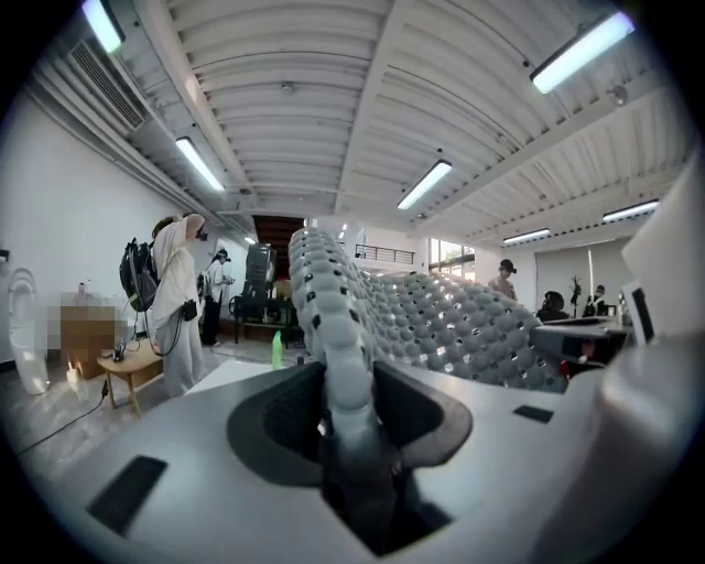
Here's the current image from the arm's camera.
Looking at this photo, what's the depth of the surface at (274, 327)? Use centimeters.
280.8

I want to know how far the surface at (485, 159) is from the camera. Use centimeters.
146.4

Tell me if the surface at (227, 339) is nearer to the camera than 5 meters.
yes

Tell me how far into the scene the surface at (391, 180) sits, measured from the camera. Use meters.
2.287

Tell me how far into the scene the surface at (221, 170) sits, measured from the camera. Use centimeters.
191.1

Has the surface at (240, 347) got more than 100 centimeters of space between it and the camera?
yes

